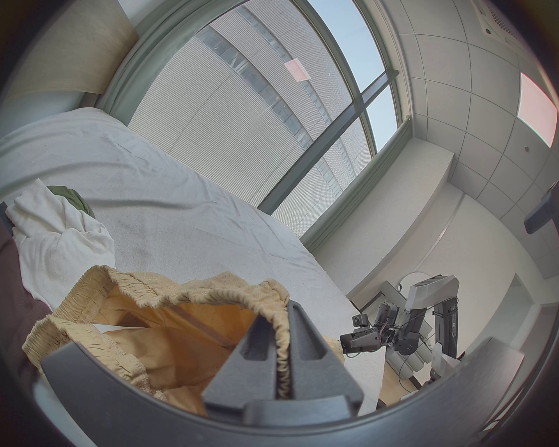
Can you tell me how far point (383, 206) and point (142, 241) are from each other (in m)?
2.38

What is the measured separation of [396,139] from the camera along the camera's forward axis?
167.9 centimetres

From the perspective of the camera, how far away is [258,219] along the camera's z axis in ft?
3.51

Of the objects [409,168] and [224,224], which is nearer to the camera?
[224,224]

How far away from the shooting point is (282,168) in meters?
1.46

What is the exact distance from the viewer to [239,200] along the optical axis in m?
1.12

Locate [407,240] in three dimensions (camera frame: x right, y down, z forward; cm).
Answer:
(211.6, 27.2, 201.6)

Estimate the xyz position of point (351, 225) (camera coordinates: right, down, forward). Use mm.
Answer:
(1026, 15, 2025)

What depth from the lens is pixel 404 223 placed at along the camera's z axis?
5.306 ft

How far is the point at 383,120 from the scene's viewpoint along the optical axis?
1.59 meters

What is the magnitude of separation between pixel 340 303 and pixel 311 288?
29.1 cm

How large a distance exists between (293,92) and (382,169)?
5.450 feet

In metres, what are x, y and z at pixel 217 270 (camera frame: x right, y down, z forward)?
(-0.167, 0.124, 0.379)

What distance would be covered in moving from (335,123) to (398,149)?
1.36 m

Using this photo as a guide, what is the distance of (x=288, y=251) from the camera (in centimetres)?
98.9

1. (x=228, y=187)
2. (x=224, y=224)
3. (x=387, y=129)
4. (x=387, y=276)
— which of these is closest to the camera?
(x=224, y=224)

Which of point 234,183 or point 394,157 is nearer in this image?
point 234,183

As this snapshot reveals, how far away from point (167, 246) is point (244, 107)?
3.753 feet

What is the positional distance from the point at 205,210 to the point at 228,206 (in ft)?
0.84

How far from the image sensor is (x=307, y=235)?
1.93 meters

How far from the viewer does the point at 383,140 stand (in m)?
1.81

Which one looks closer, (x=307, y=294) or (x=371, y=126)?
(x=307, y=294)

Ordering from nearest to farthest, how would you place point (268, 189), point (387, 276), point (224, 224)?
point (224, 224), point (268, 189), point (387, 276)
